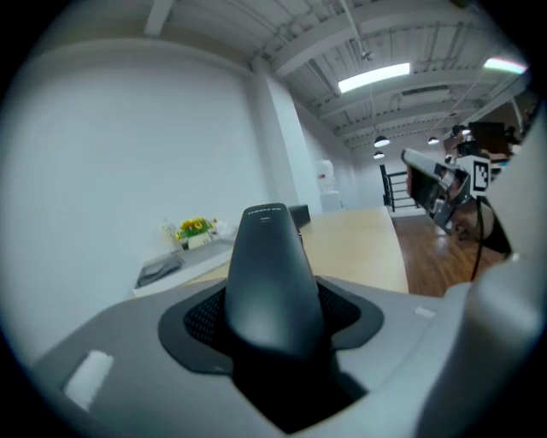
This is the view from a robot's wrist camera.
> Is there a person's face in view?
No, no face can be seen.
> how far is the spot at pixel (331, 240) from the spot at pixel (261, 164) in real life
1113 millimeters
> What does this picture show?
It is a fisheye view of a white-walled indoor space, with a dark device on a grey mount in front, a pale table behind it, flowers by the wall, and robotic equipment on the right.
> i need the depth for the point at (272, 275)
90 millimeters
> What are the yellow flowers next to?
They are next to the white wall.
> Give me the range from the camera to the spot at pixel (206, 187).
851 millimeters
